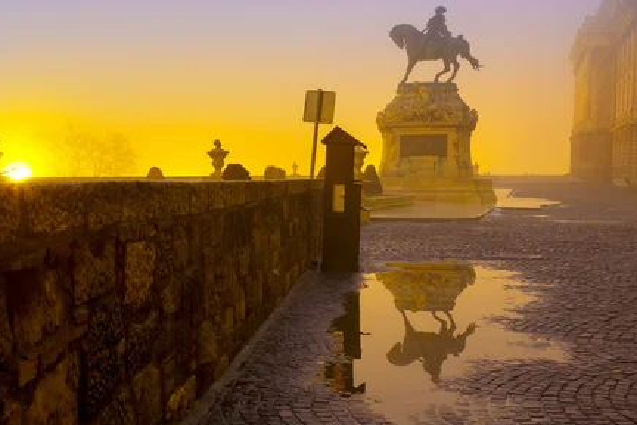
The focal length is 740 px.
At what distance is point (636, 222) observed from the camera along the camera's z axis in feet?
74.2

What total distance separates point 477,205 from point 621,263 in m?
19.4

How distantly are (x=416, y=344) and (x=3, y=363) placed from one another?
4.66 meters

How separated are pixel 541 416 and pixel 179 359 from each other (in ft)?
7.16

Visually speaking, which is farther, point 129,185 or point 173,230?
point 173,230

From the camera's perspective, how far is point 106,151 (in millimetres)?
65707

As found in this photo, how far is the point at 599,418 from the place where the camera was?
449cm

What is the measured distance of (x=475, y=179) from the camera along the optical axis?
3526cm

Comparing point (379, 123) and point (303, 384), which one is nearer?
point (303, 384)

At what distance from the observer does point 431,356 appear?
603 cm

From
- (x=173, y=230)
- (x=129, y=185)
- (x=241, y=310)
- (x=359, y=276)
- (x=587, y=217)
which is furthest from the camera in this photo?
(x=587, y=217)

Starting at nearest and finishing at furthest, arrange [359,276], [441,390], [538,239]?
[441,390]
[359,276]
[538,239]

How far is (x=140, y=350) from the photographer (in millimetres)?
3505

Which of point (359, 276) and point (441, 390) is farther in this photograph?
point (359, 276)

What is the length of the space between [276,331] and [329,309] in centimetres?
131

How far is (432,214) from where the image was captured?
80.0 feet

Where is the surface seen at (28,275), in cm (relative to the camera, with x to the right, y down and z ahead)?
(-94, 20, 237)

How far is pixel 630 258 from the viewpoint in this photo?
12.7 metres

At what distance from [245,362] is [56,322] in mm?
3222

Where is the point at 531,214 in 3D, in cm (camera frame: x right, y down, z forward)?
(749, 8, 2656)

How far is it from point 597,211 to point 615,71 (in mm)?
56561

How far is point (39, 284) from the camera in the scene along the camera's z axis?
2.45m

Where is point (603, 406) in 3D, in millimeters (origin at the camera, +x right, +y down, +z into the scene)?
(1784, 1214, 4720)
